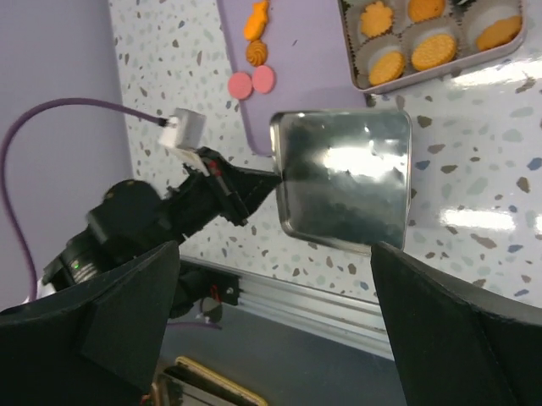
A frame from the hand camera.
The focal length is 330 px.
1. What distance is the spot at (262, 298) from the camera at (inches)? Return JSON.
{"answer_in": 26.0}
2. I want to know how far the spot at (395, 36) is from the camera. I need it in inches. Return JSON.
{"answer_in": 16.0}
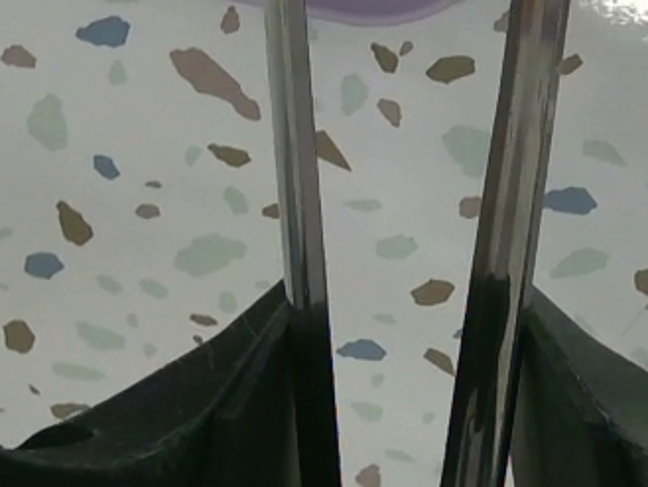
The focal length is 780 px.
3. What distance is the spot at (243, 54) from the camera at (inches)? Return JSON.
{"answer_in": 8.8}
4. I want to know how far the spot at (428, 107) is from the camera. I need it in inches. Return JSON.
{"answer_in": 8.9}
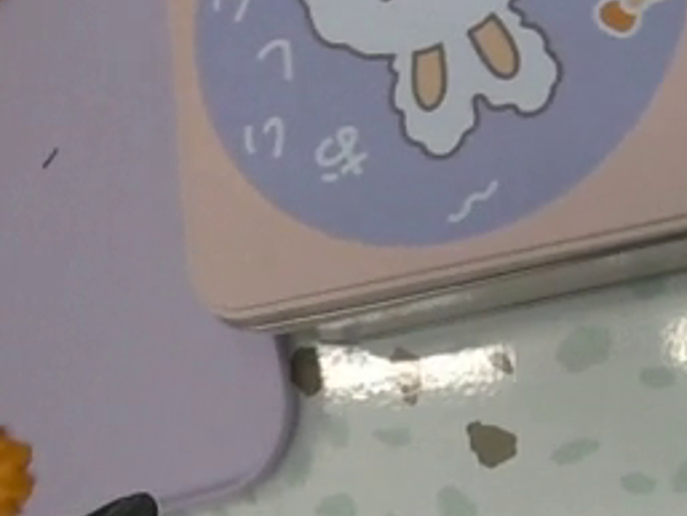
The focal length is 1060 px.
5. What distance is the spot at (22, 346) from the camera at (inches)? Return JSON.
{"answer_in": 18.1}
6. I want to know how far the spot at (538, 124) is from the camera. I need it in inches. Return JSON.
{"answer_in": 12.1}
